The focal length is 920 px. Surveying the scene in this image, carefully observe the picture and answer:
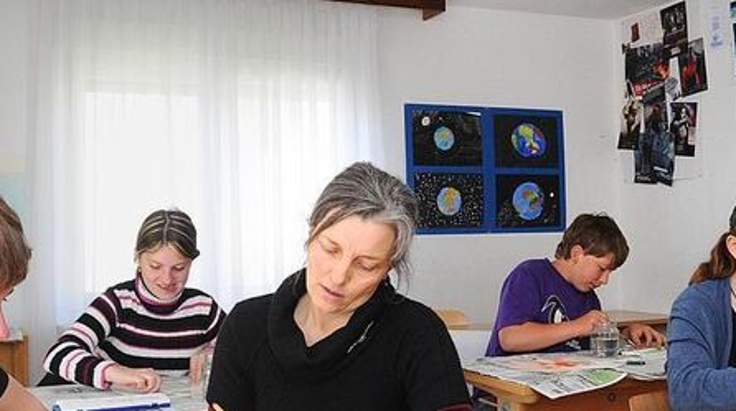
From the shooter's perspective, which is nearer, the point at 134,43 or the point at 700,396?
the point at 700,396

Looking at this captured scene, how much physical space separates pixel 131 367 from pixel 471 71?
111 inches

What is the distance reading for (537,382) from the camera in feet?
8.73

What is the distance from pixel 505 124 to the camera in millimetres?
5121

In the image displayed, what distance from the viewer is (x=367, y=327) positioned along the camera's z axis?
5.52 feet

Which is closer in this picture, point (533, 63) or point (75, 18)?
point (75, 18)

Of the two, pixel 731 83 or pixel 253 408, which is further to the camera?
pixel 731 83

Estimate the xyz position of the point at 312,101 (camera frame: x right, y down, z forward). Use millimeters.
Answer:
(-276, -517, 4565)

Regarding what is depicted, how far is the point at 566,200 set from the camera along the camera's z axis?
529 centimetres

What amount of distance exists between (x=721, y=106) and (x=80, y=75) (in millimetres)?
3136

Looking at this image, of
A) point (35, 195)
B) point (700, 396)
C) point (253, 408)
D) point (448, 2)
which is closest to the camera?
point (253, 408)

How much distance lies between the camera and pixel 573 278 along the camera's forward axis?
3445mm

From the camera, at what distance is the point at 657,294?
5.15m

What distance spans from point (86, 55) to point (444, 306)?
7.30 ft

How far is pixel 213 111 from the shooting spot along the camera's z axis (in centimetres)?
434

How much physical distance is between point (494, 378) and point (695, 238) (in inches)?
100

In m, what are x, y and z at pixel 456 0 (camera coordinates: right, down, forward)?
(0.47, -1.09, 4.91)

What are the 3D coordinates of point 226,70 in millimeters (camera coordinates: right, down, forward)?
(-676, -648, 4376)

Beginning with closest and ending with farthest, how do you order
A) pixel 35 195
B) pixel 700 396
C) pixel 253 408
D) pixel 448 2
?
pixel 253 408, pixel 700 396, pixel 35 195, pixel 448 2

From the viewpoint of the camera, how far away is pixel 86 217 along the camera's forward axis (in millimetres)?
4096

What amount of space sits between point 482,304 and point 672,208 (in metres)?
1.14

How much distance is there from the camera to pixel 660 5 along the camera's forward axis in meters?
5.09

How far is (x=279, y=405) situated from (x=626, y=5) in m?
4.05
